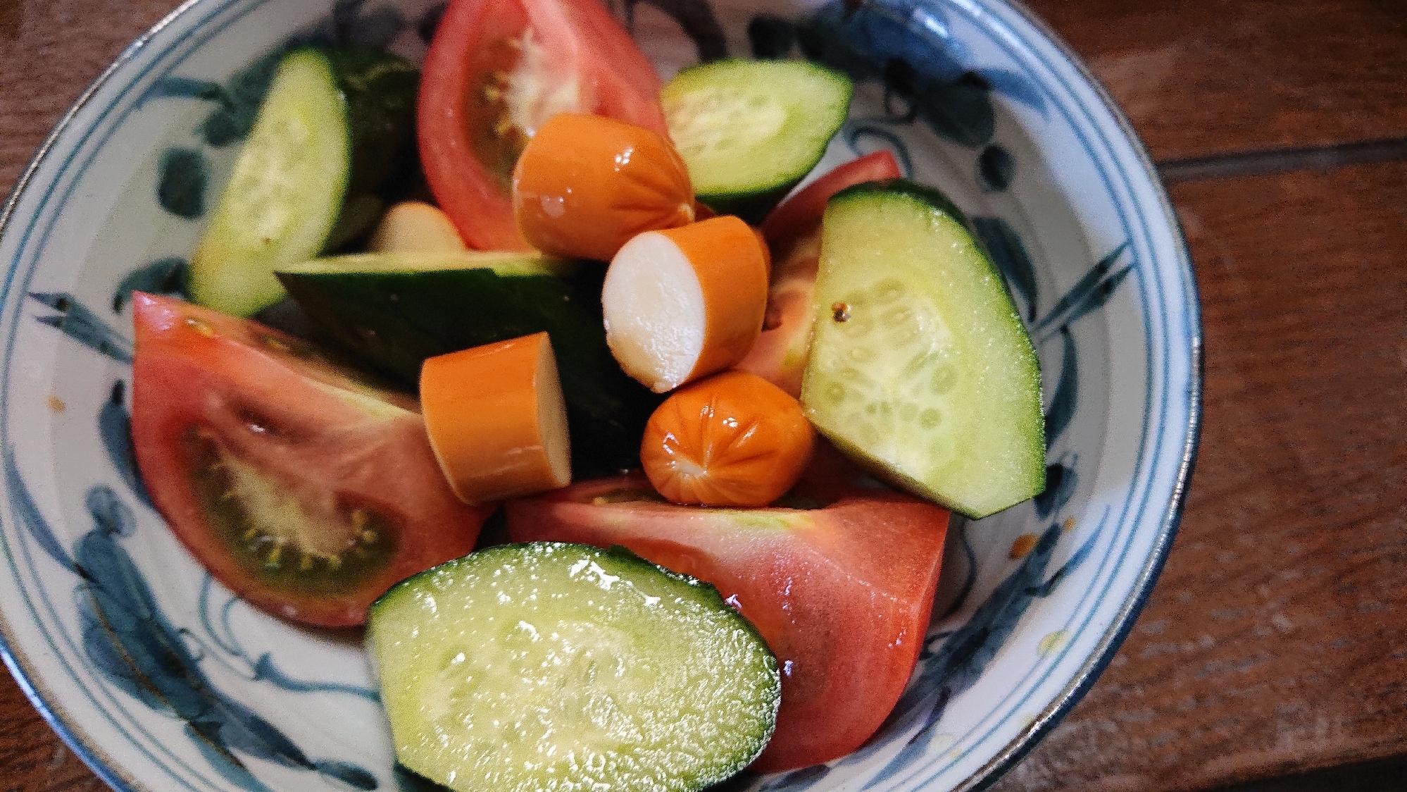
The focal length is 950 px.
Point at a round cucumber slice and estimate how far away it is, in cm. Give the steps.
Location: (922, 352)
Opposite edges: (857, 186), (986, 512)
Span in pixels = sqrt((986 - 857)**2 + (512 - 186)**2) = 351 px
True span ~ 4.5 cm
Depth = focal length * true span / span in pixels = 950 * 4.5 / 351 = 12.2 cm
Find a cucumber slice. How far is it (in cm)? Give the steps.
Location: (482, 316)
Opposite edges: (284, 268), (662, 397)
Span in pixels = sqrt((662 - 284)**2 + (397 - 268)**2) = 399 px
True span ~ 5.4 cm
Depth = focal length * true span / span in pixels = 950 * 5.4 / 399 = 12.9 cm
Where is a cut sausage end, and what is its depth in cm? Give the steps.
Location: (686, 301)
Opposite edges: (621, 363), (754, 234)
Span in pixels = sqrt((754 - 621)**2 + (363 - 234)**2) = 185 px
True span ~ 2.4 cm
Depth = focal length * true span / span in pixels = 950 * 2.4 / 185 = 12.3 cm
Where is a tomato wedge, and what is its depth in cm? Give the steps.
Location: (785, 590)
Opposite edges: (511, 501), (916, 649)
Span in pixels = sqrt((916 - 511)**2 + (649 - 501)**2) = 431 px
True span ~ 5.3 cm
Depth = focal length * true span / span in pixels = 950 * 5.3 / 431 = 11.7 cm
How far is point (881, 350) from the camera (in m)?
0.124
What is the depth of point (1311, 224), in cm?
17.0
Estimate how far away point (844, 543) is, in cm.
11.7
